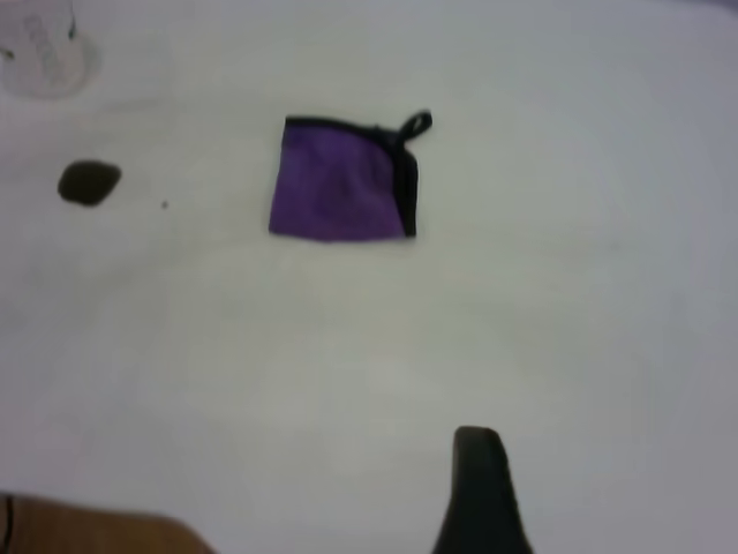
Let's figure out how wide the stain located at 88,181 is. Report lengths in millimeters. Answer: 44 mm
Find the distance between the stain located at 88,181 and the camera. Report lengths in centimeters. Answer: 60 cm
